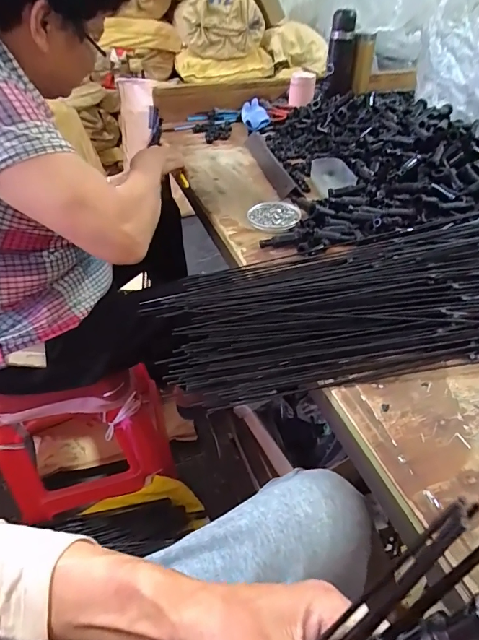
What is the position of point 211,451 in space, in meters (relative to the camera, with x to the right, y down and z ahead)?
(-0.082, 0.380, 1.165)

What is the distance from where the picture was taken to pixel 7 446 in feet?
2.689

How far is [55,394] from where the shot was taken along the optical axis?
2.514ft

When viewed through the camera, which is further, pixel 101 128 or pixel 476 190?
pixel 101 128

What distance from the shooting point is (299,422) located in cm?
102.9

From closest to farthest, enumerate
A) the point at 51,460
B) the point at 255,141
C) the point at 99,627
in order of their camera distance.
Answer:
the point at 99,627 → the point at 255,141 → the point at 51,460

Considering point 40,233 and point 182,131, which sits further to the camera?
point 182,131

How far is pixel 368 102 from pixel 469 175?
40.6cm

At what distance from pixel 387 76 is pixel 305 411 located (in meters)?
0.988

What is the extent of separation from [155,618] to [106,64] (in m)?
2.258

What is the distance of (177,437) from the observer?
117.8 cm

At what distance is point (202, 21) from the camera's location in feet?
5.658

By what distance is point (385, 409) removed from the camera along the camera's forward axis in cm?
41.7

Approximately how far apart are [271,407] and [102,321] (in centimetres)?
52.6

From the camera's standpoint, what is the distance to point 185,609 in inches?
8.77

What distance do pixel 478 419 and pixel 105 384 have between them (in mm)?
632

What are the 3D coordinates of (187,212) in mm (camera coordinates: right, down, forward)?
(-269, -555, 2077)

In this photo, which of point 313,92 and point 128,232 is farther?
point 313,92

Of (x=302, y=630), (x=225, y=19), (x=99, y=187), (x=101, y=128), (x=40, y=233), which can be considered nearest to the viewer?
(x=302, y=630)

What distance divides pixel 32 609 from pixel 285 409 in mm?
846

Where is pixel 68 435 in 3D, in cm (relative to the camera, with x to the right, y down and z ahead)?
(-52.4, 35.2, 123.5)

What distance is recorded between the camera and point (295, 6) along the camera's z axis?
227.1cm

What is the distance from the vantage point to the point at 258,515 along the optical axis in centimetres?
39.3
